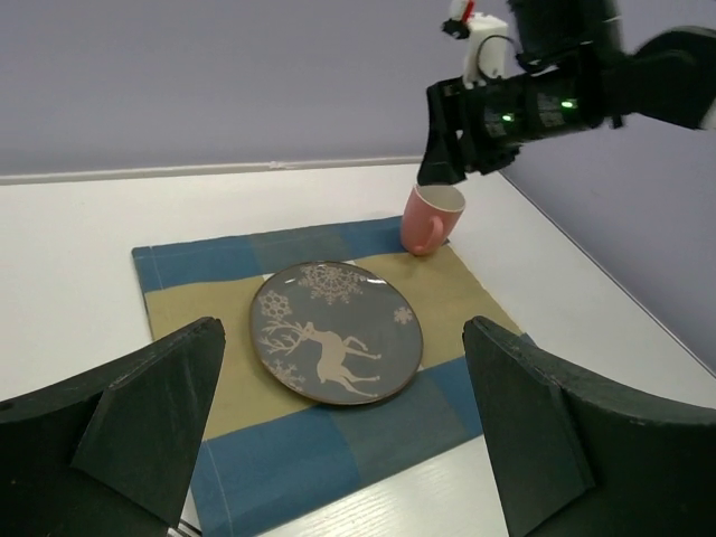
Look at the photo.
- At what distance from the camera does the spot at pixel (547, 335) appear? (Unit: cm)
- About 63.5 cm from the camera.
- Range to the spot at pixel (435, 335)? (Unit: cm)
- 57.6 cm, roughly.
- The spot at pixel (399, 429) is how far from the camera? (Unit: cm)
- Close to 46.6 cm.
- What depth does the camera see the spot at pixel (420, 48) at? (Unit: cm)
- The spot at pixel (420, 48) sits about 73.8 cm away.
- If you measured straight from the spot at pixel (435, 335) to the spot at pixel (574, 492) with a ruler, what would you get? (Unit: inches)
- About 19.9 in.
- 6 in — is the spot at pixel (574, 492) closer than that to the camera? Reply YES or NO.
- YES
